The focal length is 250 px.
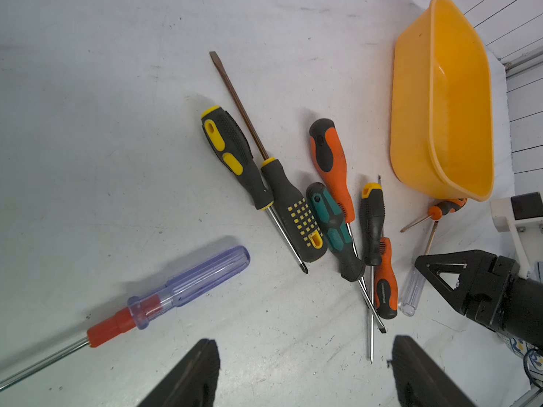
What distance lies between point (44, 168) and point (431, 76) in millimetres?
358

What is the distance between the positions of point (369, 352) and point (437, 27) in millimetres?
419

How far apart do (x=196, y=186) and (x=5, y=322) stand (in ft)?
0.403

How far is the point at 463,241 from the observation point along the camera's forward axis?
392 millimetres

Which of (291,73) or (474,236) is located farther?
(474,236)

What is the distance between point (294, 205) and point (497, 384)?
0.528 metres

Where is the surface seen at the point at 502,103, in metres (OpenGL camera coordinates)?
(0.593, 0.241, -0.578)

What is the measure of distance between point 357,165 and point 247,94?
5.80 inches

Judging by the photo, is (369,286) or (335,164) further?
(369,286)

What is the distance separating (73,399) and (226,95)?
219mm

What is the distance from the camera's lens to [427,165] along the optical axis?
264 mm

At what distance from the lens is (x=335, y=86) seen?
0.284 metres

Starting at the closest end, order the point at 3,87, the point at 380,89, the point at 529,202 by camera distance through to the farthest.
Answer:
the point at 3,87, the point at 529,202, the point at 380,89

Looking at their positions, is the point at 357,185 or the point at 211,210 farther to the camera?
the point at 357,185

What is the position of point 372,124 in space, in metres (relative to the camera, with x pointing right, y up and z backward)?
(0.132, 0.096, -0.308)

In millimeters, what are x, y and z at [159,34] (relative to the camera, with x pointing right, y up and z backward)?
(-84, 121, -199)

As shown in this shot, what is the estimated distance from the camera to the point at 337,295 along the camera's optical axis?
9.98 inches

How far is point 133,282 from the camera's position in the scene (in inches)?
6.87

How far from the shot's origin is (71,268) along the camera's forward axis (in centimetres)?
16.1

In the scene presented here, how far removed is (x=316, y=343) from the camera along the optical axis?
0.235 m

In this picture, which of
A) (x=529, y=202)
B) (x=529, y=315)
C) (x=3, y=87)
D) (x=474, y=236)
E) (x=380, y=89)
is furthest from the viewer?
(x=474, y=236)

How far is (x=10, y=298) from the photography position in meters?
0.149

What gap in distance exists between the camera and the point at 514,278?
222mm
